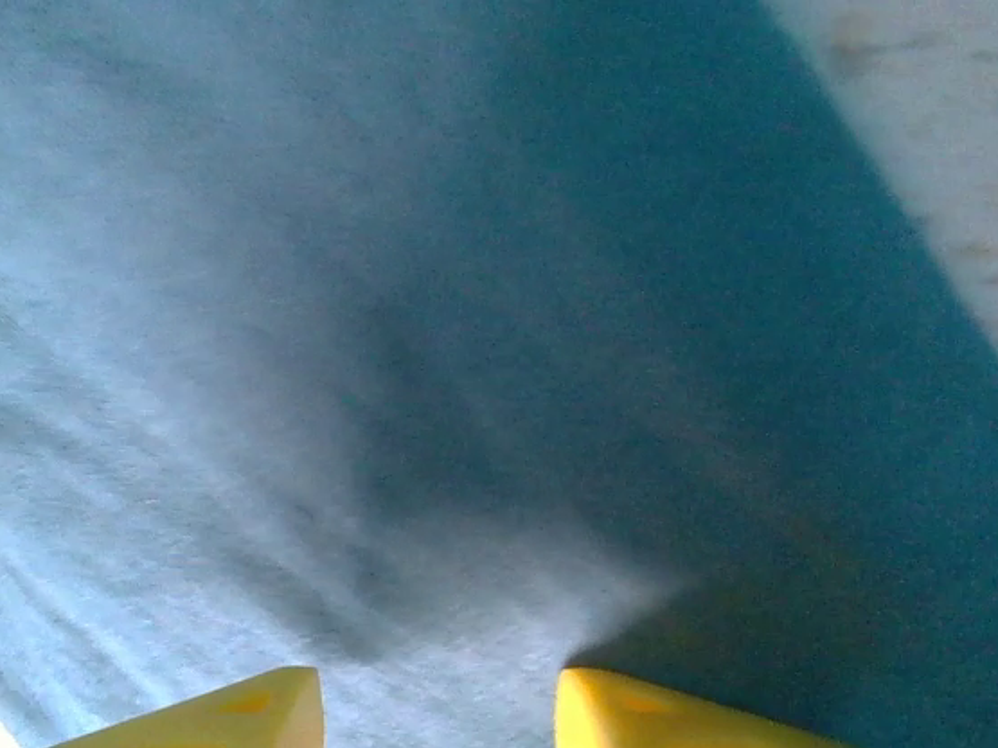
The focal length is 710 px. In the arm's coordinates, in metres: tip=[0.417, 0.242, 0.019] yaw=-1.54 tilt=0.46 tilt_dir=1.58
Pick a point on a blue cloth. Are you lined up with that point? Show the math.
Blue cloth: pixel (434, 351)
Spot straight below the gripper: (463, 665)
Error right in the image ≈ -0.003 m
Error up in the image ≈ 0.046 m
Image right, in the arm's axes = (cos(yaw), sin(yaw)) = (cos(-1.54), sin(-1.54)) = (0.031, -1.000)
Image up, in the arm's axes = (-sin(yaw), cos(yaw)) = (1.000, 0.031)
Move = error right × image right + error up × image up = -0.003 × (0.031, -1.000) + 0.046 × (1.000, 0.031) = (0.046, 0.004) m
Target = tip + move = (0.417, 0.242) + (0.046, 0.004) = (0.463, 0.246) m
Distance to move = √(0.046² + 0.004²) = 0.046 m
Lined up (within 0.02 m)? 0.046 ≥ 0.02, so no
